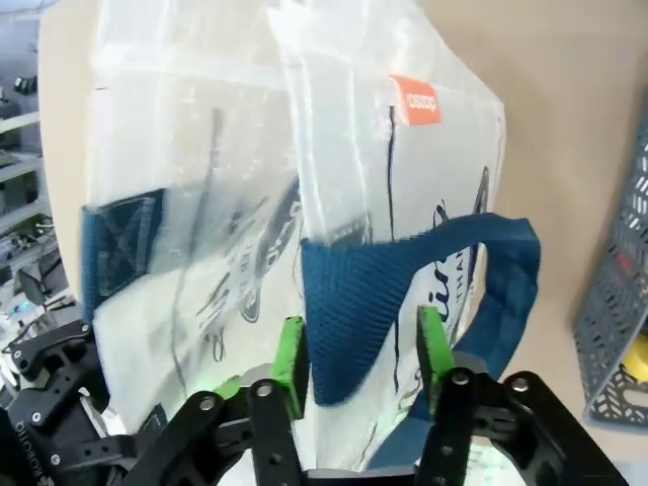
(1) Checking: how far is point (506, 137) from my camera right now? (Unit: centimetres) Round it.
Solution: 29 cm.
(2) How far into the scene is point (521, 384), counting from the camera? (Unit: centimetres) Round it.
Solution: 9 cm.
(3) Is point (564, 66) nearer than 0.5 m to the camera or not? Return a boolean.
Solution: True
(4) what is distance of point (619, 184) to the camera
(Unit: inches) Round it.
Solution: 11 in.
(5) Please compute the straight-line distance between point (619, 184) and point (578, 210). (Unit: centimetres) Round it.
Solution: 5 cm.
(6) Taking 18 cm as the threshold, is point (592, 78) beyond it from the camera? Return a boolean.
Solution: True
